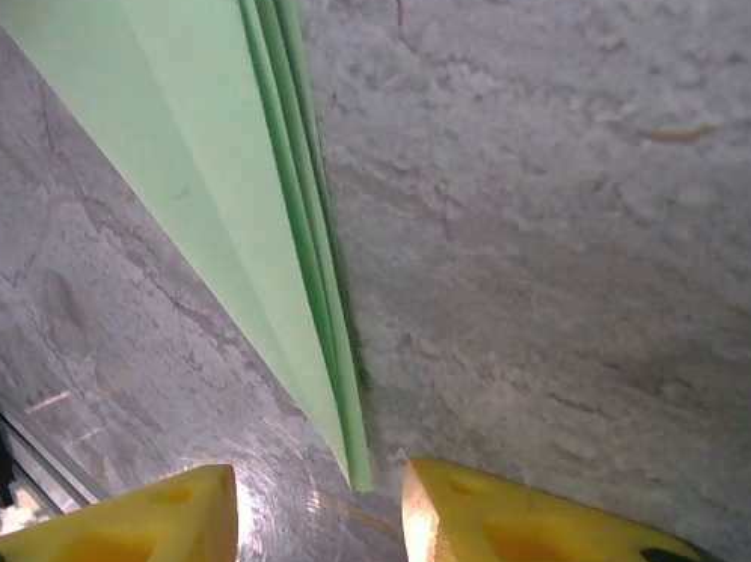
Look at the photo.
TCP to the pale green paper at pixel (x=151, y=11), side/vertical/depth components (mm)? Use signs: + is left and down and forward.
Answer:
(+30, -69, +44)
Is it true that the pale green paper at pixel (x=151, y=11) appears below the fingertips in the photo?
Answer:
no
